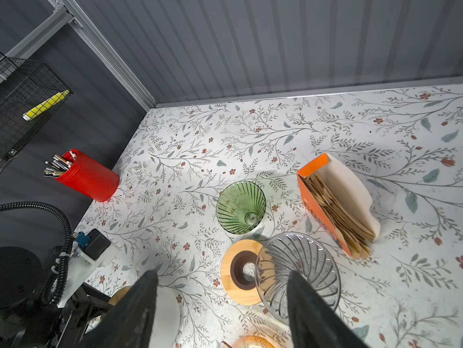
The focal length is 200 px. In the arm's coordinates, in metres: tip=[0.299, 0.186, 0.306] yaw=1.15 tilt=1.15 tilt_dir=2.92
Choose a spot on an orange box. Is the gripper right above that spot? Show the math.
Orange box: at (339, 178)
Going straight down, the gripper lands at: (293, 311)
Gap right in the picture ≈ 0.112 m
Gap up in the picture ≈ 0.153 m
Picture right, in the arm's axes = (cos(yaw), sin(yaw)) = (cos(1.15), sin(1.15)) = (0.408, 0.913)
Picture up, in the arm's axes = (-sin(yaw), cos(yaw)) = (-0.913, 0.408)
Move = gap right × picture right + gap up × picture up = 0.112 × (0.408, 0.913) + 0.153 × (-0.913, 0.408) = (-0.094, 0.165) m
Goal = tip + move = (0.299, 0.186) + (-0.094, 0.165) = (0.205, 0.351) m
Distance to move = √((-0.094)² + 0.165²) = 0.190 m
Lined up (within 0.02 m)? 0.190 ≥ 0.02, so no
